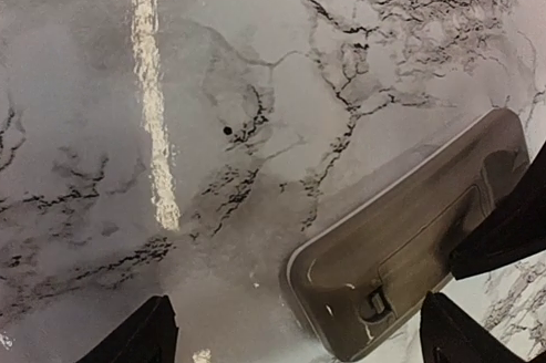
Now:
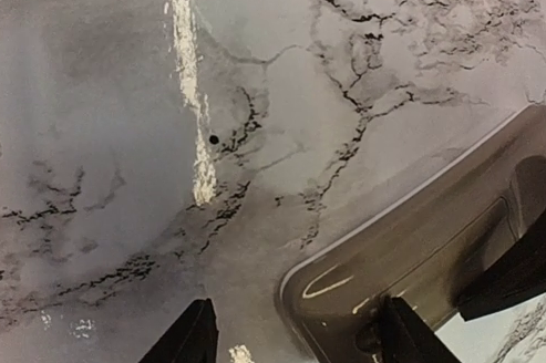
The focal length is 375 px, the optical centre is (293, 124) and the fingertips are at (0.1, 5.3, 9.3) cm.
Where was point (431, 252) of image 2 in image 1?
[417, 231]
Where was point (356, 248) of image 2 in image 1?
[350, 229]
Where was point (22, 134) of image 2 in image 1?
[48, 121]
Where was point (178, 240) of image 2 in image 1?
[194, 223]
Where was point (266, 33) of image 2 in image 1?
[272, 40]
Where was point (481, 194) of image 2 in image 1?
[455, 180]
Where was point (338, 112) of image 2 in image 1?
[332, 110]
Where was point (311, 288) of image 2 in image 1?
[315, 264]
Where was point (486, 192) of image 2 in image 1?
[460, 178]
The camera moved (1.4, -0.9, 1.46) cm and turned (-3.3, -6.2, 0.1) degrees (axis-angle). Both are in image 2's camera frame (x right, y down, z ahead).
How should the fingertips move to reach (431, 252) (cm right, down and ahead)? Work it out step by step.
Same point in image 1: (417, 231)
Lens distortion: too large to triangulate
Depth ≈ 10.0 cm
Right of the camera ≈ 4.0 cm
Down from the camera ≈ 3.8 cm
Offset = (right, down, depth) - fingertips = (4.0, 3.8, 10.0) - (0.1, 5.3, 9.3) = (3.9, -1.5, 0.7) cm
If I closed now, would that point be between the fingertips? maybe
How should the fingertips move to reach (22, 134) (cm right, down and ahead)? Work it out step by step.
Same point in image 1: (48, 121)
Lens distortion: too large to triangulate
Depth ≈ 8.4 cm
Right of the camera ≈ -7.4 cm
Down from the camera ≈ 0.3 cm
Offset = (right, down, depth) - fingertips = (-7.4, 0.3, 8.4) - (0.1, 5.3, 9.3) = (-7.5, -5.0, -0.9) cm
If I closed now, would that point be between the fingertips? no
